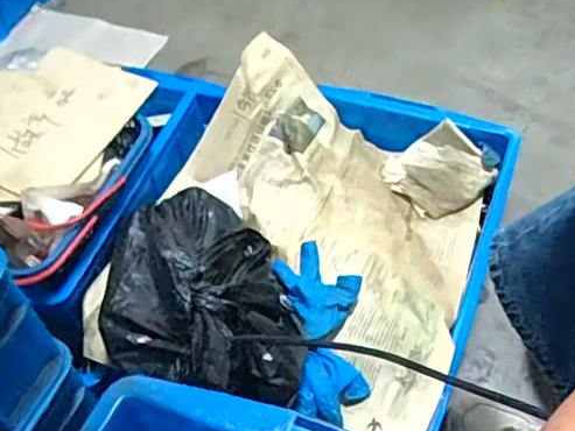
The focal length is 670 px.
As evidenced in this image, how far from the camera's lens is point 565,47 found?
1.168m

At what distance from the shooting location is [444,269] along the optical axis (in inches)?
32.84

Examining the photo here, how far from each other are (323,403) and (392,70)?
72.2 centimetres

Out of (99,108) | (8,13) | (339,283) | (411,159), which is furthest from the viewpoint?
(8,13)

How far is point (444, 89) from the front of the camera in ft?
3.779

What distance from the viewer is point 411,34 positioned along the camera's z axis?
123.2 centimetres

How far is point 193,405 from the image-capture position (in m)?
0.449

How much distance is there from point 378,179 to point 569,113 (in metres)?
0.386

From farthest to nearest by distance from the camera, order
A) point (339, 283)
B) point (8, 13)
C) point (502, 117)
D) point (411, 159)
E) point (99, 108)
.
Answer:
1. point (8, 13)
2. point (502, 117)
3. point (411, 159)
4. point (99, 108)
5. point (339, 283)

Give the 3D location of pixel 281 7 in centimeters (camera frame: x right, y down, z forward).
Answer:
(-1.0, -39.2, 127.0)

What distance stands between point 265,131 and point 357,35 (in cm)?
47.7

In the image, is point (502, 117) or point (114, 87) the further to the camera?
point (502, 117)

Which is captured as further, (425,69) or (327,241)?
(425,69)

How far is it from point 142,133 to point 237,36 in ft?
1.715

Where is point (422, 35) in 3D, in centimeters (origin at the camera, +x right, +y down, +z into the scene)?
(24.9, -33.1, 122.1)

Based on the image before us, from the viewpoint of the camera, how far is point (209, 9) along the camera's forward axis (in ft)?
4.364

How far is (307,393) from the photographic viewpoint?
64.0 centimetres

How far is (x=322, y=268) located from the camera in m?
0.717

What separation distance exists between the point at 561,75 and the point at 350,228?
1.919 feet

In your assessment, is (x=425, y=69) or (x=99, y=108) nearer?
(x=99, y=108)

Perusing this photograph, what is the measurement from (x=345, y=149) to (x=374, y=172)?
0.179ft

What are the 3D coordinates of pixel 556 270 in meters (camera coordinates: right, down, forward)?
(0.199, 0.041, 0.483)

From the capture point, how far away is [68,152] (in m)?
0.745
